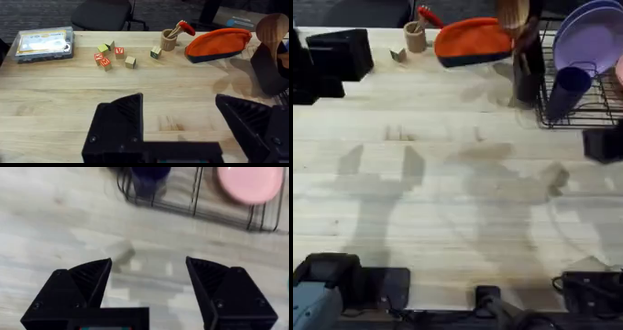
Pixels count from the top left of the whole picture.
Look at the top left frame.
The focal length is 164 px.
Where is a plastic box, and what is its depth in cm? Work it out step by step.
Pixel: (45, 43)
Endpoints: (11, 48), (74, 41)
Apparent span = sqrt((74 - 11)^2 + (48 - 41)^2) = 63 px
Physical span: about 23.5 cm
Distance from the camera = focal length * physical span / apparent span = 164 * 23.5 / 63 = 61.2 cm
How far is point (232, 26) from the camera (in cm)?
180.9
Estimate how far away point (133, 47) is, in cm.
64.2
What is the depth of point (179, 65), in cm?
59.9
